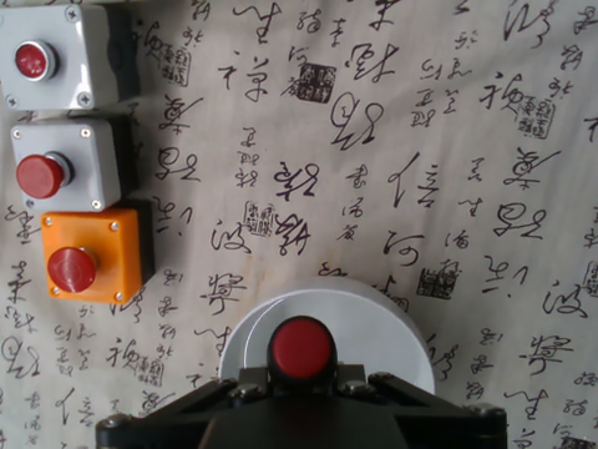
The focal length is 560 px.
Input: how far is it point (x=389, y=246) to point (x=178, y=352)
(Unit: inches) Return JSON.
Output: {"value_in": 9.5}
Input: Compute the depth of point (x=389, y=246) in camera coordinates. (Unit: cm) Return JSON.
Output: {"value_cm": 50.6}
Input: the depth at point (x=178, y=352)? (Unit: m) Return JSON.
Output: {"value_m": 0.575}
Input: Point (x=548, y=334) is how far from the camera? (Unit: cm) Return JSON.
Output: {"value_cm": 50.7}
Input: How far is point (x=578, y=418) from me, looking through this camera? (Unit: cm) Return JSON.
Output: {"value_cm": 53.0}
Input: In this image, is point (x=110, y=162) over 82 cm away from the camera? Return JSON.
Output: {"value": false}
